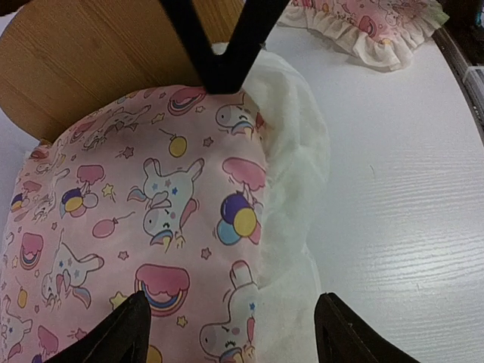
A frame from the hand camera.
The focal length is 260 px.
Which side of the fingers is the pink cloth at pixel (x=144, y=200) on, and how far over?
Estimate: 2.3 inches to the left.
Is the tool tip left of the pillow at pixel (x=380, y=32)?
Yes
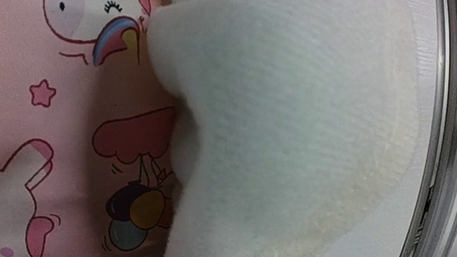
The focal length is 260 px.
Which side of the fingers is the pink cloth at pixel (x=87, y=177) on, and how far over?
Estimate: 1.6 inches to the left.
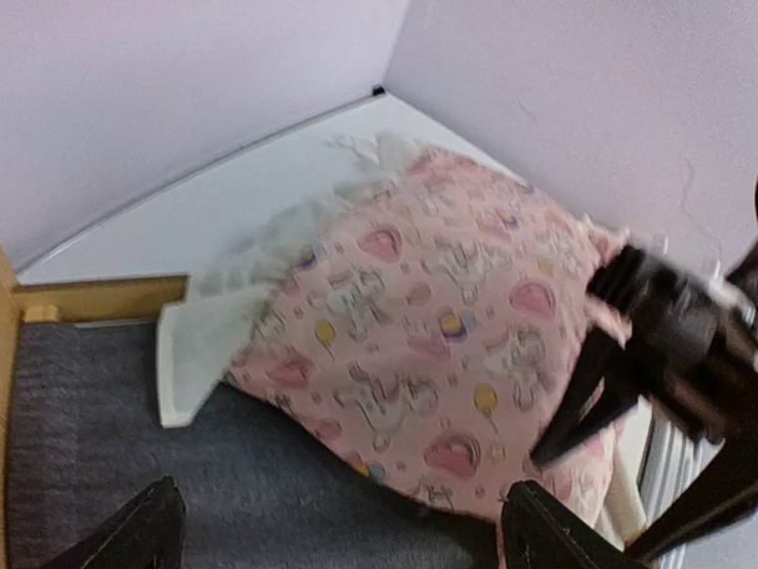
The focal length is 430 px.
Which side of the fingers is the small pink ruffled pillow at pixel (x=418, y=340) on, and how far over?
Estimate: 1.8 inches to the right.
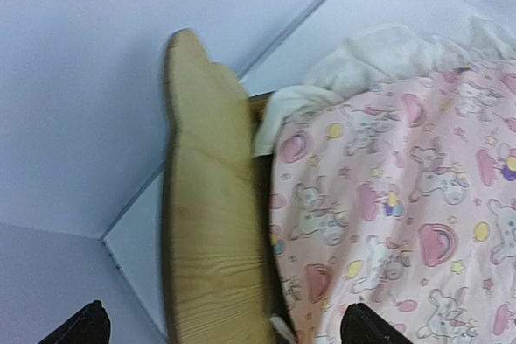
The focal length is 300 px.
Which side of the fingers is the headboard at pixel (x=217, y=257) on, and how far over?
Estimate: 0.3 inches to the left.
